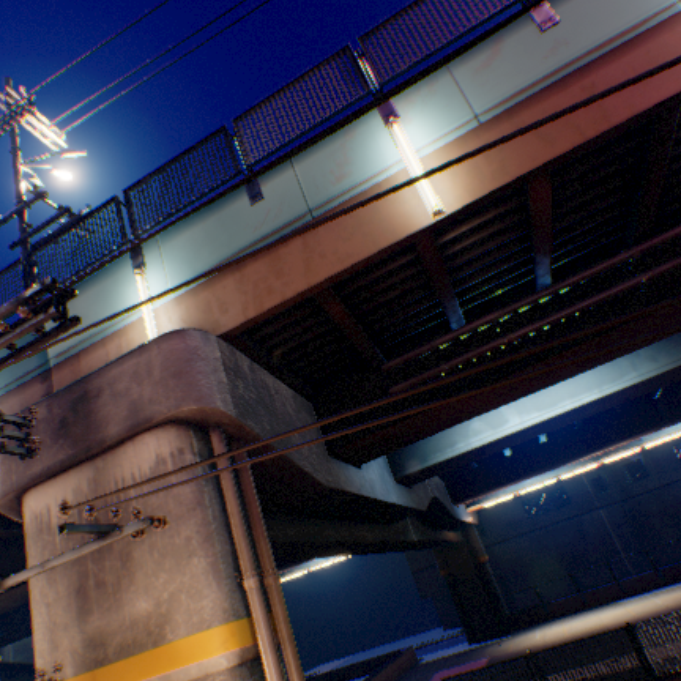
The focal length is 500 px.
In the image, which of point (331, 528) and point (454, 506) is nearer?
point (331, 528)

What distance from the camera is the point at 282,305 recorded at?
808 cm

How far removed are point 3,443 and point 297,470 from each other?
4439 millimetres

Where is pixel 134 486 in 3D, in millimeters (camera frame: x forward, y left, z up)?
(4167, 1759, -1262)

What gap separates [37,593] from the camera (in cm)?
687

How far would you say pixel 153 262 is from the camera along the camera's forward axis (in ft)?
30.6

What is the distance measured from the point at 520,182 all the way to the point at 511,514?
41.2 meters

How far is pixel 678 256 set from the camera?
9.18 m

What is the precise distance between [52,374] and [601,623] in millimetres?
27239

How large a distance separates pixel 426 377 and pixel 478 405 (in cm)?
181

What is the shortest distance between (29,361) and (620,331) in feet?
36.9

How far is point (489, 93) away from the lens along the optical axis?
7.94m

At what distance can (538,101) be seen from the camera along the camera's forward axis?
7626mm

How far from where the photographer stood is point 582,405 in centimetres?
1428

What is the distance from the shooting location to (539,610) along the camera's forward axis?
1193 inches

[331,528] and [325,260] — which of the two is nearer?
[325,260]

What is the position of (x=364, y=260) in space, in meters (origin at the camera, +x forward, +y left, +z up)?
(7.78, -0.36, 1.14)

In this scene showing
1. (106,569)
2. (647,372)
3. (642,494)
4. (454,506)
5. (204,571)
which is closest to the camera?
(204,571)

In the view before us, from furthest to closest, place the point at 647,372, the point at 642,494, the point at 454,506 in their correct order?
the point at 642,494
the point at 454,506
the point at 647,372

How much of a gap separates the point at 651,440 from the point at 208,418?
28.4m

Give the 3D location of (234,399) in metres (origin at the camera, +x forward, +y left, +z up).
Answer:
(7.58, 1.62, -0.94)

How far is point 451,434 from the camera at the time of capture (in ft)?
49.5

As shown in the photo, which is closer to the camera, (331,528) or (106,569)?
(106,569)
